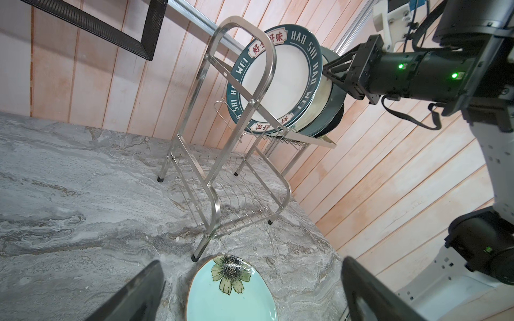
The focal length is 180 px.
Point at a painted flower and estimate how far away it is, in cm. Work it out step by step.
Position in the image: (231, 274)
Edge pixels: (212, 276), (251, 272)
Span in the image = √((251 − 212)² + (276 − 272)²) = 39 px
Physical span ≈ 9.1 cm
Depth = focal length × physical span ÷ span in the image = 180 × 9.1 ÷ 39 = 42.0 cm
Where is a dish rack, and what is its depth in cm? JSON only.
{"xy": [238, 22], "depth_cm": 30.0}
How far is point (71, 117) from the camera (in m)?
0.477
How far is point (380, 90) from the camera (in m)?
0.264
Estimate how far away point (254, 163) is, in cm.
90.4
